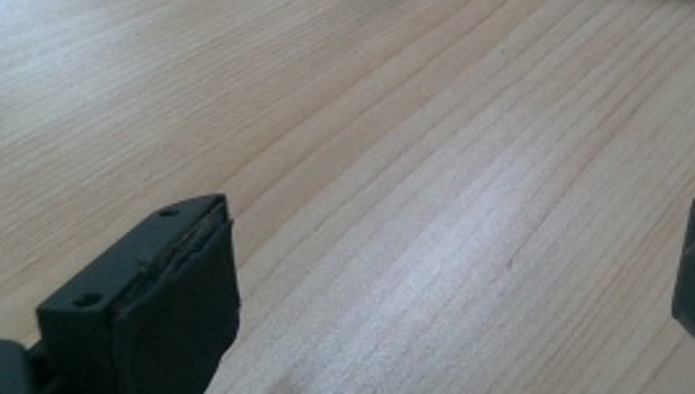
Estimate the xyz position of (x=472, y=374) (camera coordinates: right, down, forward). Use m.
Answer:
(0.030, 0.042, 0.128)

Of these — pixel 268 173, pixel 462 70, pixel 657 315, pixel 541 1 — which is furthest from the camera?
pixel 541 1

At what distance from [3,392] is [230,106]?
0.417 ft

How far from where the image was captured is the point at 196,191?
0.163 meters

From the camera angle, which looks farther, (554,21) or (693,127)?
(554,21)

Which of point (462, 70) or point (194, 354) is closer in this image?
point (194, 354)

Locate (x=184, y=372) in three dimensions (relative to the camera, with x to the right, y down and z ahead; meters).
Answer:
(-0.024, 0.026, 0.084)

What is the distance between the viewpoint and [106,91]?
188mm

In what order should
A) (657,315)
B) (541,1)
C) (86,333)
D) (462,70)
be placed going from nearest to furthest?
(86,333), (657,315), (462,70), (541,1)

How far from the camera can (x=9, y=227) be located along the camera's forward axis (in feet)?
0.523

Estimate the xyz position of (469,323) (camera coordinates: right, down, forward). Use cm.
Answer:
(3.1, 3.2, 13.6)

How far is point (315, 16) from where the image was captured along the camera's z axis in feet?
0.678

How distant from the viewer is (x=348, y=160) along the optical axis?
0.550 feet

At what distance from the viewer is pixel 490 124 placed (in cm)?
17.4

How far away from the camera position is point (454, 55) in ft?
0.633

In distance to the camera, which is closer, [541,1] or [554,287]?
[554,287]

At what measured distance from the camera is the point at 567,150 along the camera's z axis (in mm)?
166

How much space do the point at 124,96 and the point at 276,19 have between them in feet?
0.190

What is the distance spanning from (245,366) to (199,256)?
0.176ft

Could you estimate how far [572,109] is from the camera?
0.176 meters

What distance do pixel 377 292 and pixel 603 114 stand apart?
3.81 inches

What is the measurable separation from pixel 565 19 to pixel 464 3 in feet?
0.124

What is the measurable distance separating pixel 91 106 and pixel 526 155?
0.134 meters
